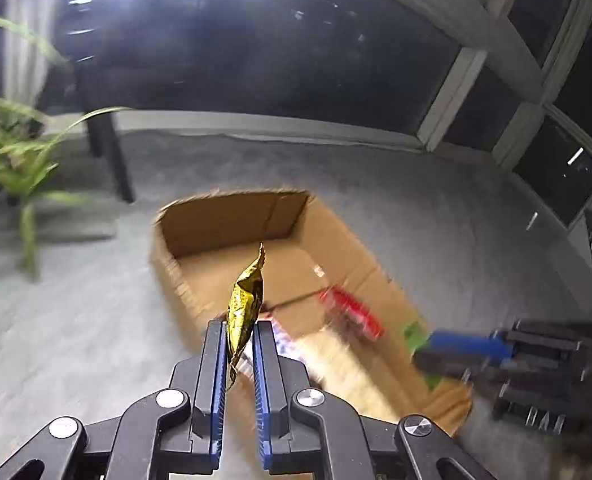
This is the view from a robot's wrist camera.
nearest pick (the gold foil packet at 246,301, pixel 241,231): The gold foil packet at 246,301.
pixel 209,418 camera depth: 0.071 m.
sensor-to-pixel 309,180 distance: 0.507 m.
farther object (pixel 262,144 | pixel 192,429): Pixel 262,144.
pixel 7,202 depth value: 0.255 m.
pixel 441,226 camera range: 0.585 m.
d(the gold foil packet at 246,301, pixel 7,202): 0.307 m.
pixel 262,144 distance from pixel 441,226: 0.341 m.
